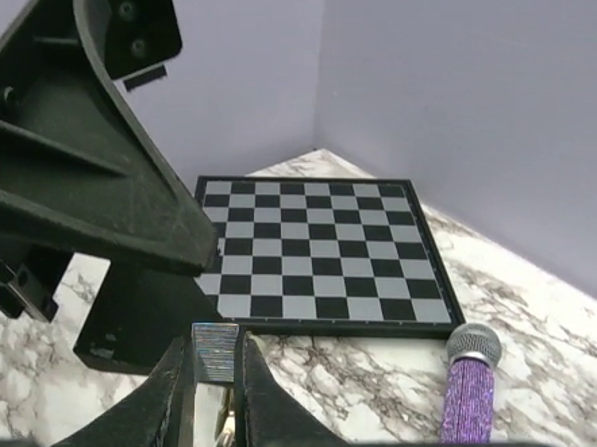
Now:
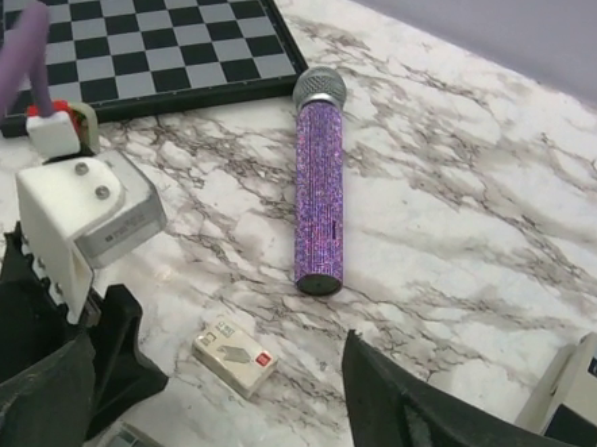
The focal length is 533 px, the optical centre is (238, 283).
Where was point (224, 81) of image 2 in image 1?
[381, 318]
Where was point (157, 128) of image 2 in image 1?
[311, 350]
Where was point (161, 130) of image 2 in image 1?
[315, 352]
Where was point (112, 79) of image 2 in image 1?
[280, 297]
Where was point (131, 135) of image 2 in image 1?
[287, 352]
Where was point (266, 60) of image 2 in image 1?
[423, 303]
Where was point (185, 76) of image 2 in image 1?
[345, 306]
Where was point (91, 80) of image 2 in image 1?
[261, 295]
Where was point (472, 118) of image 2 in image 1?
out of view
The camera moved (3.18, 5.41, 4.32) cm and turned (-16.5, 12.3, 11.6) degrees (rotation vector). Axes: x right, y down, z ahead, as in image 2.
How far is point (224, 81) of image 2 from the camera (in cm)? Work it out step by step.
Match in image 1: (381, 318)
Lens distortion: small
Without the rotation = (381, 318) rotated by (16.5, -12.3, -11.6) degrees = (254, 146)
Shift in y = 146 - 81 = 65 px
Pixels from centre = 146 - 283 = -137 px
Depth = (focal length * move down - pixels from centre * move ahead) / shift = (533 * 5.41 - (-137) * 4.32) / 65 = (2883.53 - (-591.84)) / 65 = 3475.37 / 65 = 53.5 cm
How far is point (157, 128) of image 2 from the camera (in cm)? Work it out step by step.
Match in image 1: (311, 350)
Lens distortion: small
Without the rotation = (311, 350) rotated by (16.5, -12.3, -11.6) degrees = (192, 191)
Shift in y = 191 - 128 = 63 px
Pixels from centre = 191 - 283 = -92 px
Depth = (focal length * move down - pixels from centre * move ahead) / shift = (533 * 5.41 - (-92) * 4.32) / 63 = (2883.53 - (-397.44)) / 63 = 3280.97 / 63 = 52.1 cm
